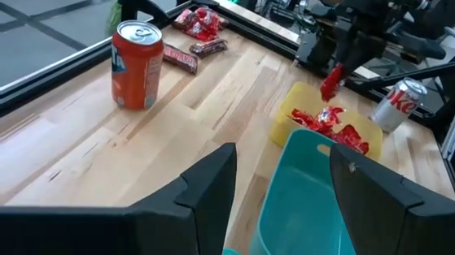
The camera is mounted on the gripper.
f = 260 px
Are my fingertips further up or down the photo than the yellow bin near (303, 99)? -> down
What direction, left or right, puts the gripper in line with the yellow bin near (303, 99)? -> right
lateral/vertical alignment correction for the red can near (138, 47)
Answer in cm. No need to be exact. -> left 17, up 2
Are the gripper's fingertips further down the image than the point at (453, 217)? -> no
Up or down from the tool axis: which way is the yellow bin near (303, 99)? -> down
